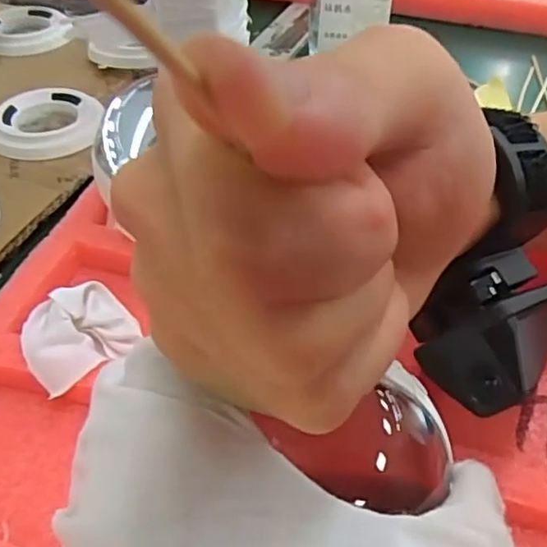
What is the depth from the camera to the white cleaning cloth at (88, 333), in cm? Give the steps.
Edge pixels: (28, 368), (124, 305)
True span across the view ≈ 4.4 cm
Span in pixels = √((124 − 28)² + (368 − 305)²) = 115 px
Focal length ≈ 620 px
Distance from the camera = focal length × true span / span in pixels = 620 × 4.4 / 115 = 23.7 cm
